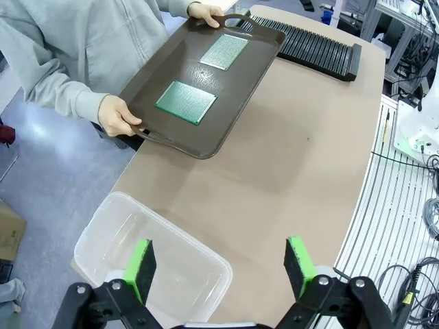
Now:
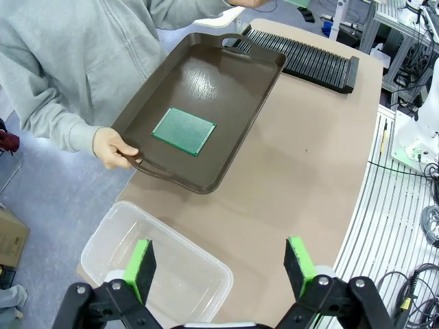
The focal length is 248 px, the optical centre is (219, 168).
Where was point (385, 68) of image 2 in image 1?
[386, 58]
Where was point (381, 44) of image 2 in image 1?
[382, 34]
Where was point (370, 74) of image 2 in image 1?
[372, 62]
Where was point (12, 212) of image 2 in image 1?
[9, 205]
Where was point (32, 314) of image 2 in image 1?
[30, 308]
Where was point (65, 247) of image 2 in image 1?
[62, 239]
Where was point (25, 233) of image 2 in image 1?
[21, 226]
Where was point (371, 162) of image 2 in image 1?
[373, 152]
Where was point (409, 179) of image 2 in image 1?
[412, 170]
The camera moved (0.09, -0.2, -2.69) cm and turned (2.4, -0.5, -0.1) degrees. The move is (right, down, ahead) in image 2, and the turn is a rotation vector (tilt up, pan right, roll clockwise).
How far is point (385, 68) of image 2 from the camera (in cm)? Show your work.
Match in image 1: (386, 58)
Lens distortion: too large to triangulate
Depth by eye ≈ 169.1 cm
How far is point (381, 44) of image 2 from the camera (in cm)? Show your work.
Match in image 1: (382, 34)
Lens distortion: too large to triangulate
Depth by eye ≈ 172.0 cm
